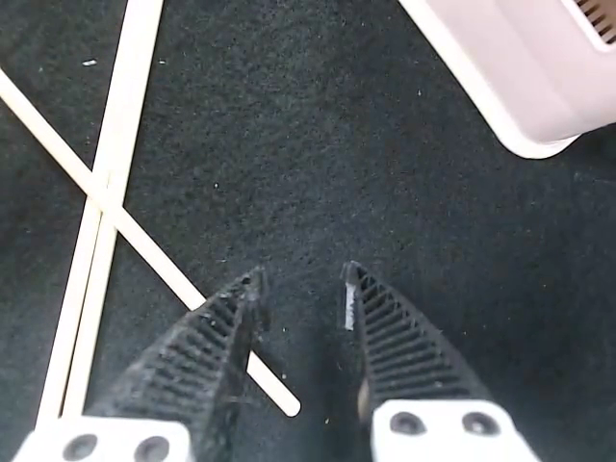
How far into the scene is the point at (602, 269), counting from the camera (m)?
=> 0.172
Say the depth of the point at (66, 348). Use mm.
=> 144
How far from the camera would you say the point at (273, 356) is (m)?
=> 0.153
